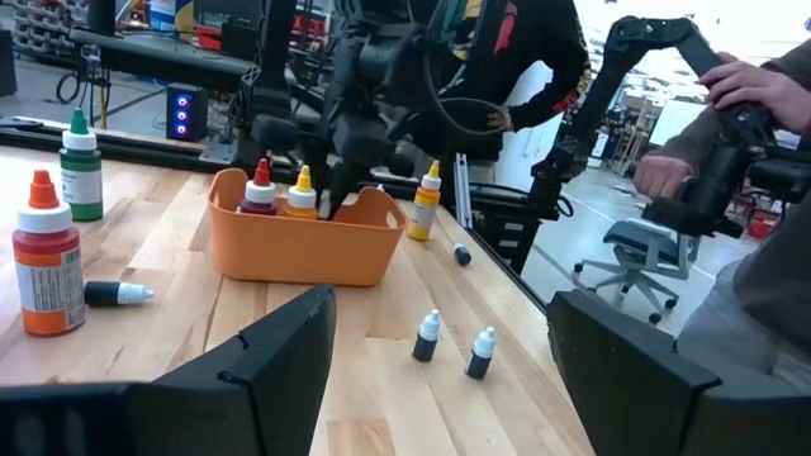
[request] Quick sanity check: is the orange tray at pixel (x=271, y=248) closer than 50 centimeters to the end effector tips? Reply YES or NO.
[reply] YES
[request] What is the Euclidean distance from the gripper fingertips to the red bottle at pixel (x=46, y=236) in centimeters?
[reply] 31.5
